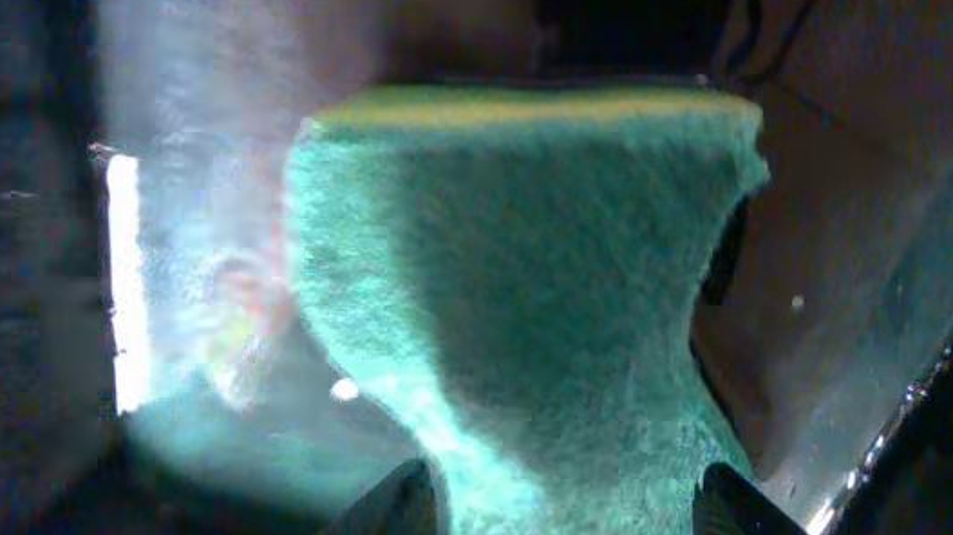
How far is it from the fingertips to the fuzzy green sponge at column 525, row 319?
Approximately 2.9 centimeters.
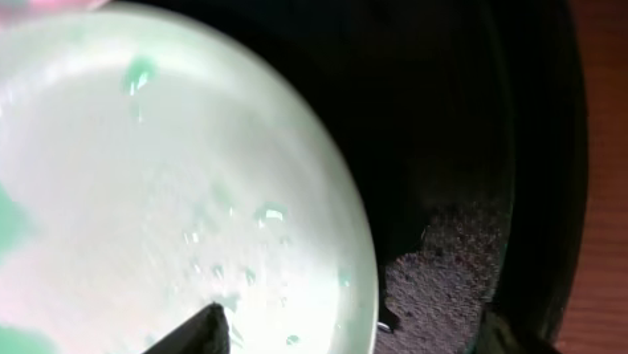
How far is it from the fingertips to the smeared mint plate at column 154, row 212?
Approximately 9.9 centimeters.
